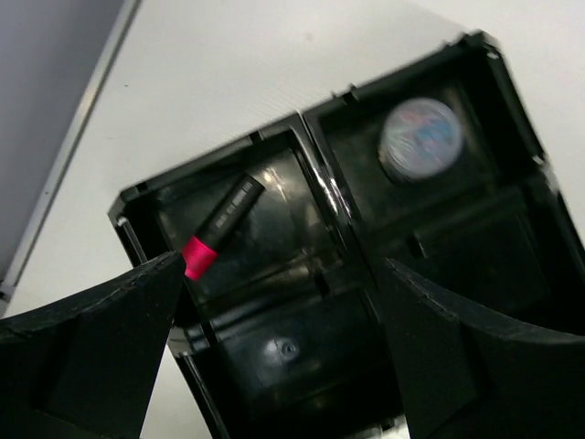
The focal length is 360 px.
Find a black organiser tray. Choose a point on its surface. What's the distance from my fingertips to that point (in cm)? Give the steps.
Where the fingertips would meet: pixel (277, 263), depth: about 14.9 cm
Black organiser tray: pixel (277, 342), depth: about 33.6 cm
Ahead = object depth - fingertip depth = 33.6 - 14.9 = 18.7 cm
Right of the fingertips: about -0.8 cm
Down from the fingertips: about 9.5 cm
Total distance = sqrt(ahead^2 + right^2 + down^2) = sqrt(18.7^2 + (-0.8)^2 + 9.5^2) = 21.0 cm
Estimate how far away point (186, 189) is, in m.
0.30
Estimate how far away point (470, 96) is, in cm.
32.3
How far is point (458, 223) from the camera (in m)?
0.25
